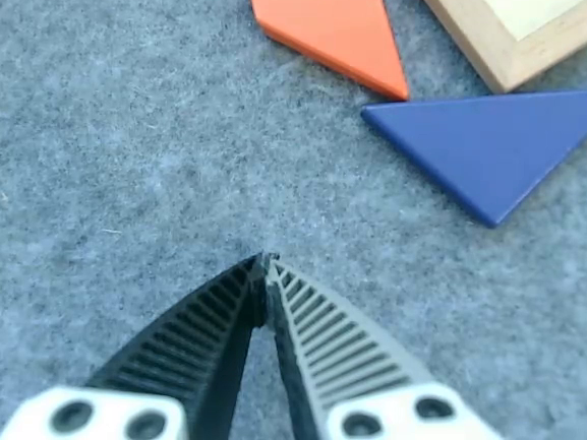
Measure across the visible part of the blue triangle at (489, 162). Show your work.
Actual size: about 3.4 cm
Opposite edges: (485, 96), (494, 226)
Apparent size = sqrt((494 - 485)^2 + (226 - 96)^2) = 130 px
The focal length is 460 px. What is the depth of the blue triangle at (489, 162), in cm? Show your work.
Distance from the camera = focal length * actual size / apparent size = 460 * 3.4 / 130 = 12.0 cm
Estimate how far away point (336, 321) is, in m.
0.095
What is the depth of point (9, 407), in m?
0.147
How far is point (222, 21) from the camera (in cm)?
14.5
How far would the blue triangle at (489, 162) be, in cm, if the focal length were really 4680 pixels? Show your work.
Distance from the camera = focal length * actual size / apparent size = 4680 * 3.4 / 130 = 122.4 cm
